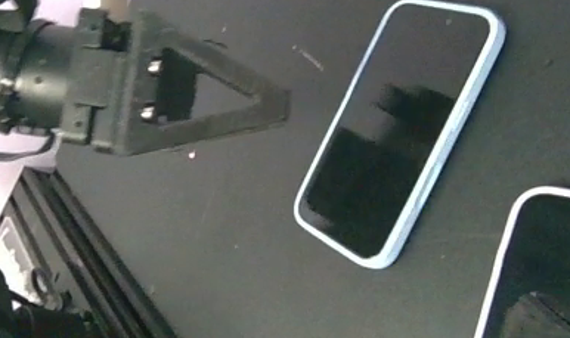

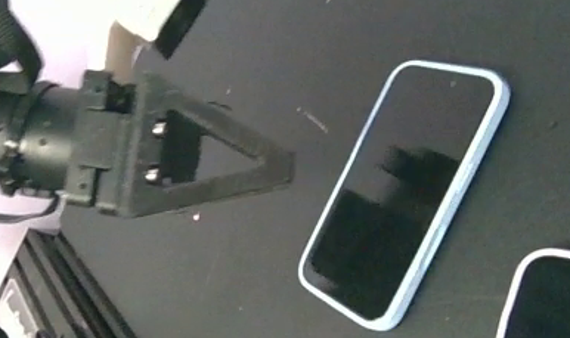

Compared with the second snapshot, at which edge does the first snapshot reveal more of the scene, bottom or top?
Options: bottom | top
bottom

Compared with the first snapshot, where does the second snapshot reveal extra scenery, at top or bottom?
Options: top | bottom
top

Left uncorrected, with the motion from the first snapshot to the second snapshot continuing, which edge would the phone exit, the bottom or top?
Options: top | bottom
bottom

